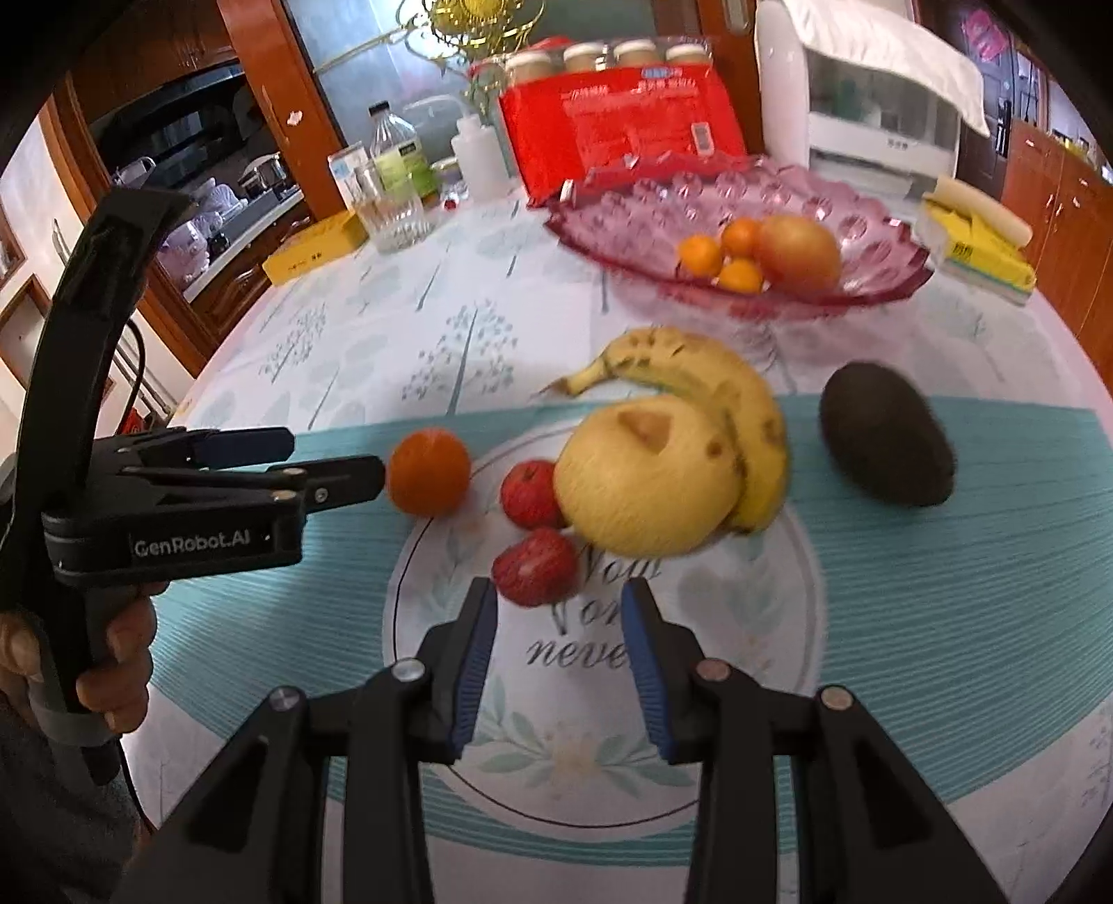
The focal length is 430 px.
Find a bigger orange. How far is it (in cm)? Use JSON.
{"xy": [430, 462], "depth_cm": 19.5}
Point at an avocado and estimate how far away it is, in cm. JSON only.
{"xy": [883, 434], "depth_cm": 14.1}
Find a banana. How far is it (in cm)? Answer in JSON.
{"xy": [689, 365], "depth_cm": 20.7}
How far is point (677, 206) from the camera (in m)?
0.315
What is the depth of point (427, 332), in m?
0.318
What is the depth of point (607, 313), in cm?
28.5
